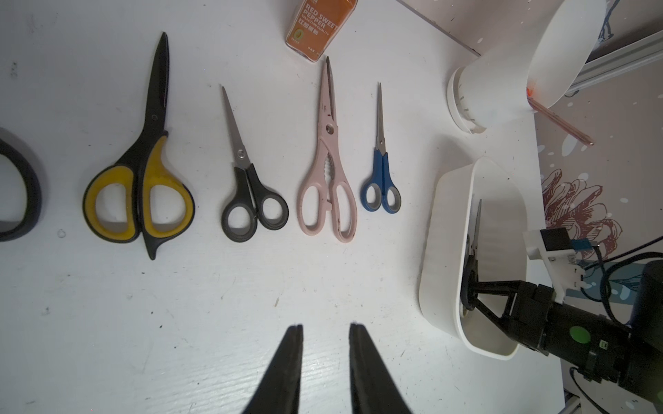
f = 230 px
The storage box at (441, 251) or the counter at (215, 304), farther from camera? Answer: The storage box.
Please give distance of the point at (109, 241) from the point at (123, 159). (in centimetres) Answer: 6 centimetres.
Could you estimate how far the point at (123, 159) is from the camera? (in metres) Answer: 0.18 metres.
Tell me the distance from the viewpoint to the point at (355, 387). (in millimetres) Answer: 76 millimetres.
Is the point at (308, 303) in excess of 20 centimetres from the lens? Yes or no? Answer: Yes.
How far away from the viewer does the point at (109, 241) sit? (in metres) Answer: 0.17 metres.
